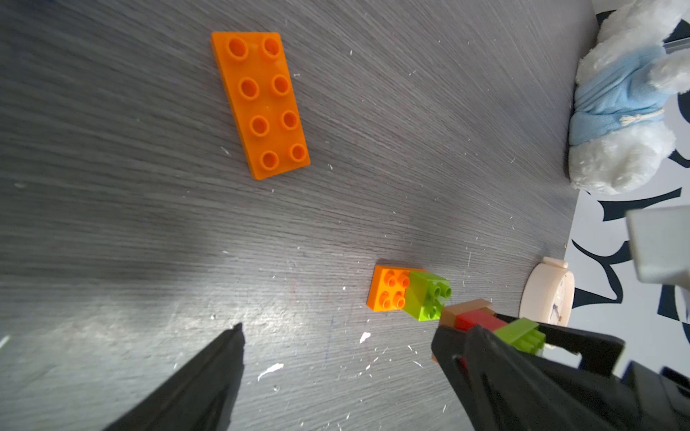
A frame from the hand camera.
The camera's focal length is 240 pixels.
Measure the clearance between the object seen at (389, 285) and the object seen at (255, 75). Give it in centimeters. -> 9.7 centimetres
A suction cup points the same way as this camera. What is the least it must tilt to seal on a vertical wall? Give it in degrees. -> 54°
